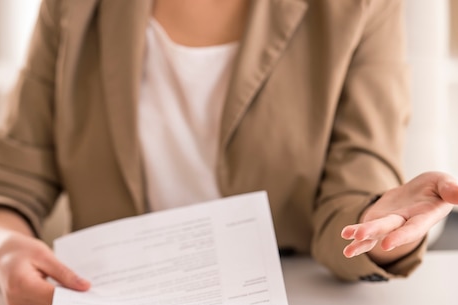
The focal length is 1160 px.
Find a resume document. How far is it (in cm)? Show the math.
Location: (175, 282)
Opposite edges: (53, 298), (279, 268)
Apparent size = √((279 − 53)² + (298 − 268)²) = 228 px
Actual size ≈ 21.0 cm
Depth = focal length × actual size / apparent size = 1160 × 21.0 / 228 = 106.8 cm
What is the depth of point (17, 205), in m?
1.30
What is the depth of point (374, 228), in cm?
98.0
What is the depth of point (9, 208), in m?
1.31
